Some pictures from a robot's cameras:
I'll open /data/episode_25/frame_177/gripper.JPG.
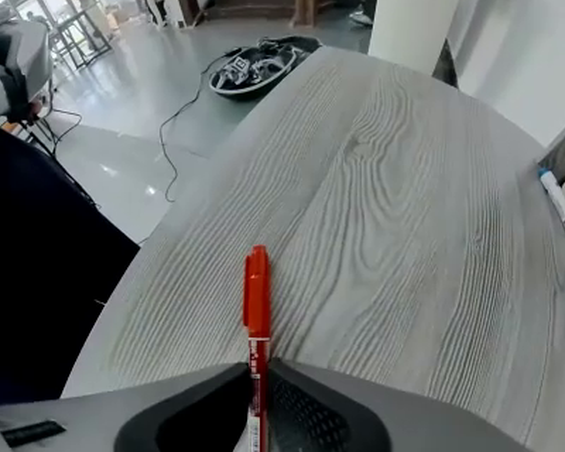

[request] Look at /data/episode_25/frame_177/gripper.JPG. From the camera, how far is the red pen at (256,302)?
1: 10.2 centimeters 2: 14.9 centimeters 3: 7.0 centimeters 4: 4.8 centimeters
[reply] 1
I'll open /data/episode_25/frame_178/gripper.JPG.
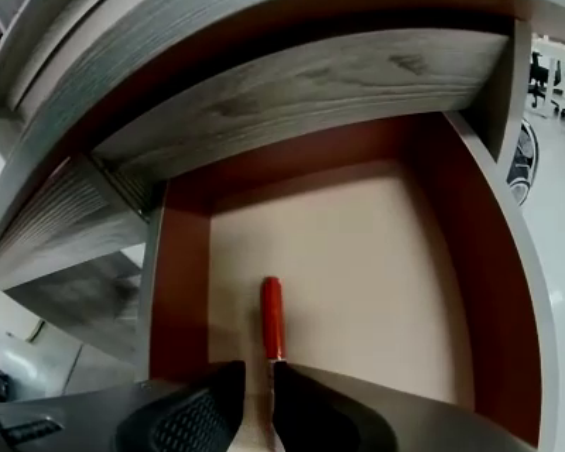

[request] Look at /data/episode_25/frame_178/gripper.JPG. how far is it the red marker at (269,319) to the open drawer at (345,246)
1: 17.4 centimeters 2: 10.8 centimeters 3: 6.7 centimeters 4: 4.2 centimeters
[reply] 3
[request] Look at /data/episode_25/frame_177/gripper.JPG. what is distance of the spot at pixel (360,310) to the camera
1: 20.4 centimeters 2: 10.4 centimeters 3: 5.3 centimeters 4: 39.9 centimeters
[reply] 2
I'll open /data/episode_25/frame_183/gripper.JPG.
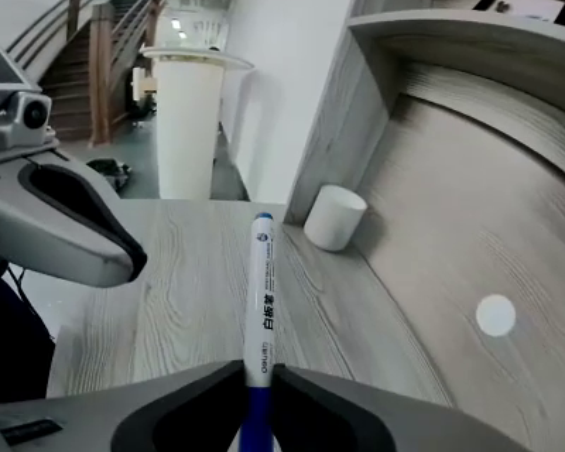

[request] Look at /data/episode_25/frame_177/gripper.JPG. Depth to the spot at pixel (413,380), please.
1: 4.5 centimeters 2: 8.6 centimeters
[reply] 2
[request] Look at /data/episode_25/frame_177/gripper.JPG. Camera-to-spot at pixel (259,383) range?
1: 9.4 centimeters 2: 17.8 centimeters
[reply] 1
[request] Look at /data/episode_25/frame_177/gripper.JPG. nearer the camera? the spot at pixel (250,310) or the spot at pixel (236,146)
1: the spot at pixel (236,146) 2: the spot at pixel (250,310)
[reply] 2
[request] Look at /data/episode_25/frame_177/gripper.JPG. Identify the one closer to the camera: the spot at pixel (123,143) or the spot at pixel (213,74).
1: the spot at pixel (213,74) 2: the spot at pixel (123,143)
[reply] 1
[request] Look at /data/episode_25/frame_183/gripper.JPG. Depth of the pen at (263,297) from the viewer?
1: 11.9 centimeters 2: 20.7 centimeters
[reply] 1
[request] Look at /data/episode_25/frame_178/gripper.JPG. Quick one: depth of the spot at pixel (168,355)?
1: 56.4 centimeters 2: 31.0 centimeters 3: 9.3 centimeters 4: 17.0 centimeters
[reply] 3
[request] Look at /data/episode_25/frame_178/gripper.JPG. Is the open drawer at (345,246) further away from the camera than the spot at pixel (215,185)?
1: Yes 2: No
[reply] 2
